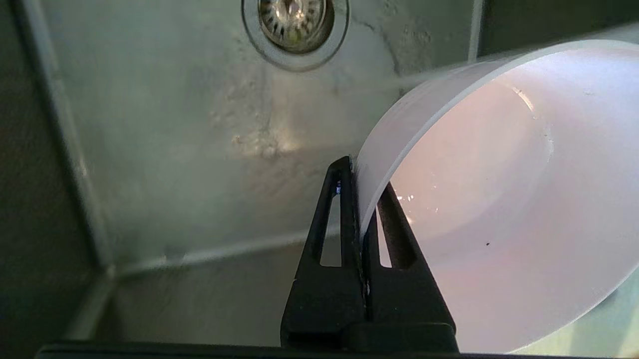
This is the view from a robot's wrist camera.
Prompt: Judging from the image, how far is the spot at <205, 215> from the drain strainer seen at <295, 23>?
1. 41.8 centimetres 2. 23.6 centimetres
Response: 2. 23.6 centimetres

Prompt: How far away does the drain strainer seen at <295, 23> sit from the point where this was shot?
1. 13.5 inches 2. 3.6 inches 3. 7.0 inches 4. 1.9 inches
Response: 1. 13.5 inches

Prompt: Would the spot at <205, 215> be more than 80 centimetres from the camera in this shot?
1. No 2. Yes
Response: 1. No

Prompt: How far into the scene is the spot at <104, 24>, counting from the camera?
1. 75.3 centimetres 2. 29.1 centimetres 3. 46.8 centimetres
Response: 2. 29.1 centimetres

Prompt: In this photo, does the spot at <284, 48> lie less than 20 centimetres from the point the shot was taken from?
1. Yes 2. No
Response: 2. No

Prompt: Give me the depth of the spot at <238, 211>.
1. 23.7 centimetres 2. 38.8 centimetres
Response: 2. 38.8 centimetres

